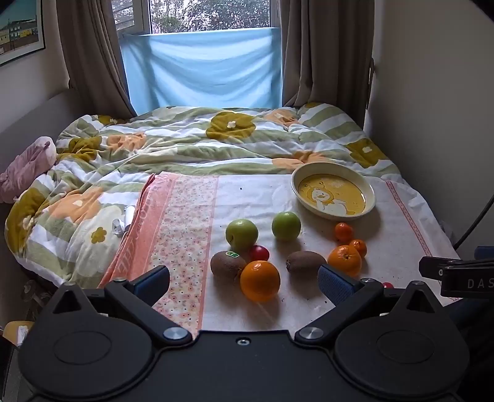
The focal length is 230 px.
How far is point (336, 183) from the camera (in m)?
0.533
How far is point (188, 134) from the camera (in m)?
1.123
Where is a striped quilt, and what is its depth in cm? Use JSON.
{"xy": [59, 233], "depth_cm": 64.7}
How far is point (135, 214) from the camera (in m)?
0.434
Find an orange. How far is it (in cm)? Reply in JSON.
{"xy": [259, 277], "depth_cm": 31.1}
